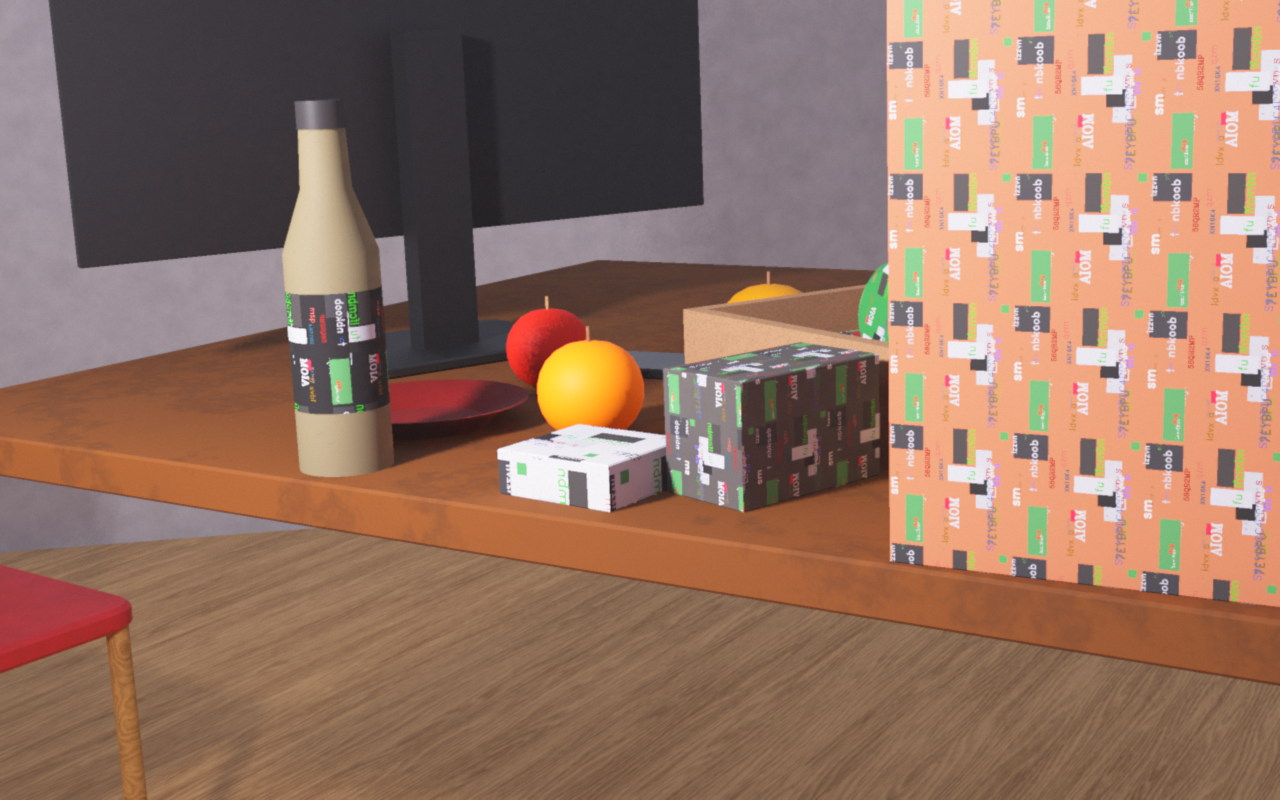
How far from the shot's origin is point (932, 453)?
0.771 m

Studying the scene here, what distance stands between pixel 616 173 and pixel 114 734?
1.693m

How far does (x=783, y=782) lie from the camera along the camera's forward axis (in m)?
2.459

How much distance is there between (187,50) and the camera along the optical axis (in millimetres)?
1262

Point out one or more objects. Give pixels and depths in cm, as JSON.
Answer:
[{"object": "bottle", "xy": [335, 309], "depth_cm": 98.4}, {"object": "plate", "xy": [448, 405], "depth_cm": 118.3}]

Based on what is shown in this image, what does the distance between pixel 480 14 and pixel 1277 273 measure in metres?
0.882

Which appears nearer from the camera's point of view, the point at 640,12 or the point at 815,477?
the point at 815,477

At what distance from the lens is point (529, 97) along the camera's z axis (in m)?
1.450

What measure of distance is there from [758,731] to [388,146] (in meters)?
1.541

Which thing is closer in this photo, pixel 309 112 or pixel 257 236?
pixel 309 112

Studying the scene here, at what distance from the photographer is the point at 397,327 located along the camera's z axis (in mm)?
1589

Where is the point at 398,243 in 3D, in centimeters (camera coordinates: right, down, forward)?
(-57.7, -37.4, 384.1)

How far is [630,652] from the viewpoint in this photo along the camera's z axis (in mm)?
3028

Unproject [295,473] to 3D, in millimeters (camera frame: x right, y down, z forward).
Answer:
(-218, 47, 1018)

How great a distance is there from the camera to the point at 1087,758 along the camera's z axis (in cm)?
250.2

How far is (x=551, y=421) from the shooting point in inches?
41.87

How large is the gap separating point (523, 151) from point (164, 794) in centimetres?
148.2

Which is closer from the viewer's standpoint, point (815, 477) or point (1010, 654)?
point (815, 477)
